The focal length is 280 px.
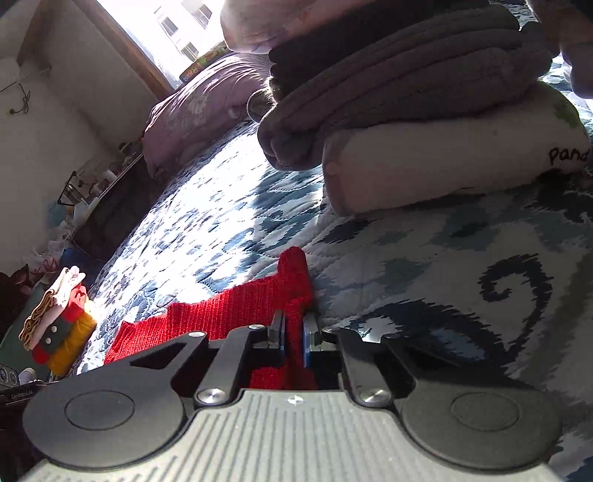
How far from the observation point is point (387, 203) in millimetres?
170

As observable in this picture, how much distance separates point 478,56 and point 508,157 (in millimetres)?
64

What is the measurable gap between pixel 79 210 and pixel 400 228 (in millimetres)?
1604

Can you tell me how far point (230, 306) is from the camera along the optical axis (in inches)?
7.19

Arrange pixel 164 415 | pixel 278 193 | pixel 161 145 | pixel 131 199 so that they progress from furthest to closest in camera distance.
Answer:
pixel 131 199 > pixel 161 145 > pixel 278 193 > pixel 164 415

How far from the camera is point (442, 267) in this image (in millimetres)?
135

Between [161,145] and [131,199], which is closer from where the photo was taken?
[161,145]

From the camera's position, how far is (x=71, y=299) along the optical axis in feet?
1.357

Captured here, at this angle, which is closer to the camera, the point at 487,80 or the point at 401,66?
the point at 487,80

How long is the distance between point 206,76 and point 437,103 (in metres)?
1.164

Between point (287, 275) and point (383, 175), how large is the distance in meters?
0.086

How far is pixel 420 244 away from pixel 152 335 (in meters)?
0.221

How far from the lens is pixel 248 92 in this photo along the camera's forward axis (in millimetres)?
925

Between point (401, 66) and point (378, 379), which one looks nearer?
point (378, 379)

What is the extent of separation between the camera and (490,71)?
105 millimetres

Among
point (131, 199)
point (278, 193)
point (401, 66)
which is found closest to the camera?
point (401, 66)

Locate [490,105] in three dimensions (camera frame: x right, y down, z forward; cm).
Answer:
(12.0, -8.8, 11.8)

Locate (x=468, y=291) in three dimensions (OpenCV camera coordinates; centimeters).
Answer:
(8.7, 2.0, 11.6)

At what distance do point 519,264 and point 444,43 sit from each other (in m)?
0.134

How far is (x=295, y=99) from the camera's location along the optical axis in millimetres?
186

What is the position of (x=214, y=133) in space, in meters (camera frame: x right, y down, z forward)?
(-0.318, -0.473, 1.014)

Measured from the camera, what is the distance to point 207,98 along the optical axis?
3.043 ft

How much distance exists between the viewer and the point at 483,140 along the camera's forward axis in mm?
122
